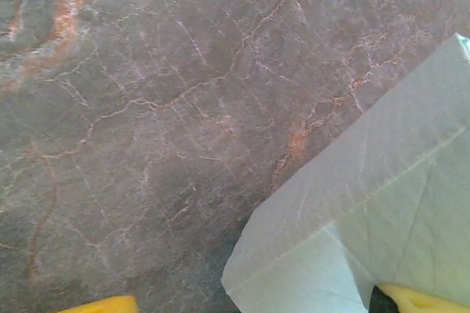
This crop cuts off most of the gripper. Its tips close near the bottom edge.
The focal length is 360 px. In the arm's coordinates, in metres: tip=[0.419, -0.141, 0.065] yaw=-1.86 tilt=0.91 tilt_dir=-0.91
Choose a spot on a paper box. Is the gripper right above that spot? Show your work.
Paper box: at (423, 200)
Spot straight below the gripper: (174, 291)
Error right in the picture ≈ 0.019 m
Error up in the picture ≈ 0.023 m
Picture right, in the arm's axes = (cos(yaw), sin(yaw)) = (cos(-1.86), sin(-1.86)) = (-0.285, -0.958)
Picture up, in the arm's axes = (-sin(yaw), cos(yaw)) = (0.958, -0.285)
Move = error right × picture right + error up × picture up = 0.019 × (-0.285, -0.958) + 0.023 × (0.958, -0.285) = (0.017, -0.025) m
New position = tip + move = (0.419, -0.141) + (0.017, -0.025) = (0.436, -0.166) m
Distance to move = √(0.017² + (-0.025)²) = 0.030 m
Lined up (within 0.02 m)? 0.030 ≥ 0.02, so no
